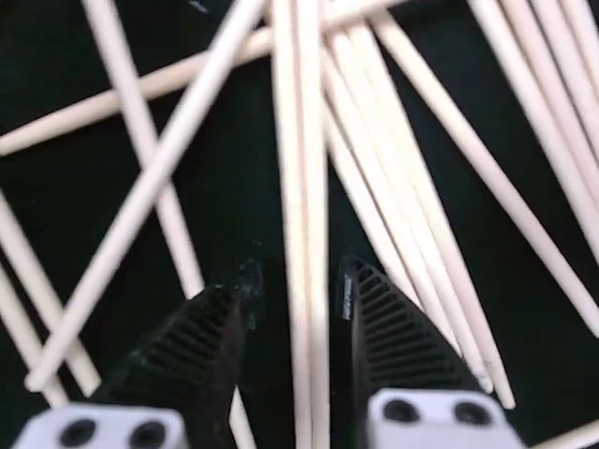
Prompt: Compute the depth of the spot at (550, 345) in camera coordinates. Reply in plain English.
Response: The spot at (550, 345) has a depth from the camera of 0.142 m.

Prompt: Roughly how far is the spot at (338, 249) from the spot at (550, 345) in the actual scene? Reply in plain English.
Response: The real-world distance between the spot at (338, 249) and the spot at (550, 345) is approximately 0.080 m.

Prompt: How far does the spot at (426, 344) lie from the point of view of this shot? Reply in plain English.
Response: Along the camera's viewing axis, the spot at (426, 344) is 0.094 m out.

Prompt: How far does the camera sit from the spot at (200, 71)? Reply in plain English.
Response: In this image, the depth of the spot at (200, 71) is roughly 0.111 m.

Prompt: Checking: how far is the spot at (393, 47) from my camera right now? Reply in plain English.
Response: Measured from the camera, the spot at (393, 47) is 0.115 m away.

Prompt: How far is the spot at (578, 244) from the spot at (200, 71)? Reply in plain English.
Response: A string stretched from the spot at (578, 244) to the spot at (200, 71) would measure 0.125 m.

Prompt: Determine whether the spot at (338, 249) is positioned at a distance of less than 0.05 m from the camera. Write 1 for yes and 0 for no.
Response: 0

